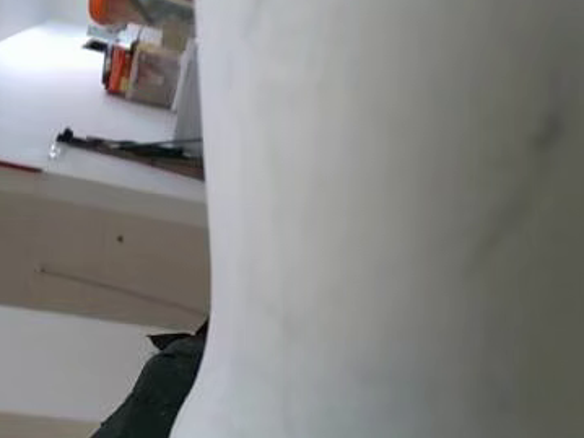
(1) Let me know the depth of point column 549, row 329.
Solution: Somewhere near 2.3 inches.
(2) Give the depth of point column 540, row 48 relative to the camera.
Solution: Approximately 2.1 inches.
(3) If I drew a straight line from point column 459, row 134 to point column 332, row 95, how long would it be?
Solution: approx 0.4 inches
